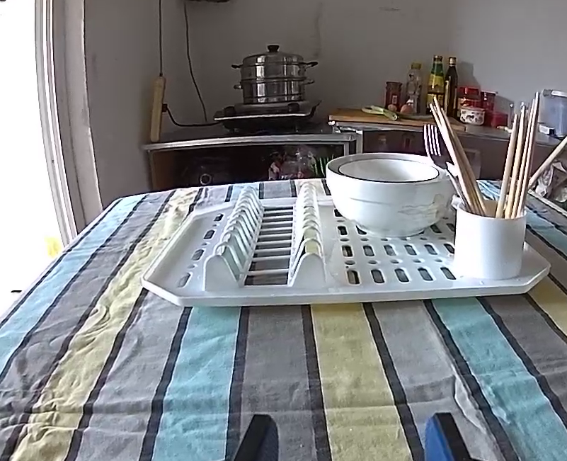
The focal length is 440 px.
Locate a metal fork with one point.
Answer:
[432,141]

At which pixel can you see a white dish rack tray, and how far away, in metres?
[228, 290], 0.377 metres

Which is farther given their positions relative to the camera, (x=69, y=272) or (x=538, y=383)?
(x=69, y=272)

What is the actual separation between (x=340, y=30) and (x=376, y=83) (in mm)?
278

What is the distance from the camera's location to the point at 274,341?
317 millimetres

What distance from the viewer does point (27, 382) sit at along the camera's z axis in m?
0.283

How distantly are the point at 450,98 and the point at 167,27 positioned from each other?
1.148m

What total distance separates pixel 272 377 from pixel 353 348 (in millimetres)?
65

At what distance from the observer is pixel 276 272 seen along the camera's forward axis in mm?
412

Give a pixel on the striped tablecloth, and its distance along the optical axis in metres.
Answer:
[356, 379], 0.269 metres

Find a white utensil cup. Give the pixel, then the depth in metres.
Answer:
(490, 244), 0.356 metres

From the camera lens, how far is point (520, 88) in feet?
5.168

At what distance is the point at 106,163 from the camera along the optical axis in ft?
4.269

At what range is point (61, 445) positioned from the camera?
0.224 m

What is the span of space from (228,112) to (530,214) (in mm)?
1089

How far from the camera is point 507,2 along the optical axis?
4.857 ft

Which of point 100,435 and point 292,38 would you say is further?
point 292,38

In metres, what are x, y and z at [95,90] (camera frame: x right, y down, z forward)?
(-0.579, -0.442, 1.202)

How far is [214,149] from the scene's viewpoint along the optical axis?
1.620 metres

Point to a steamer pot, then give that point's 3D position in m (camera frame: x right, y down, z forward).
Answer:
(278, 74), at (-0.031, -0.560, 1.497)

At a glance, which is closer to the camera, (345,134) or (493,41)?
(345,134)

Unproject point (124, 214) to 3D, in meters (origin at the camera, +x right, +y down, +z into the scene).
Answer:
(-0.252, -0.032, 0.664)
